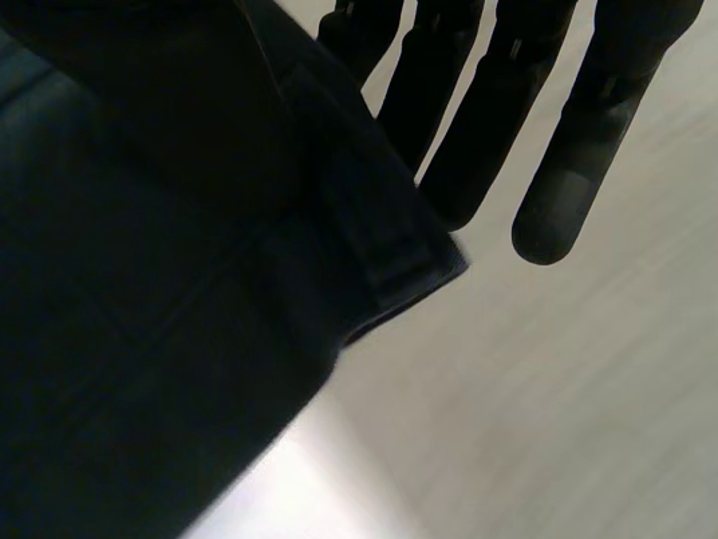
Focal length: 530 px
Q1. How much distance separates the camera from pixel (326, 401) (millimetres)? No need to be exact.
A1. 596

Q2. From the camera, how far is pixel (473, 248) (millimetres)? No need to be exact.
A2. 594

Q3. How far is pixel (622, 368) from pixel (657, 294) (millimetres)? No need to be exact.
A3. 85

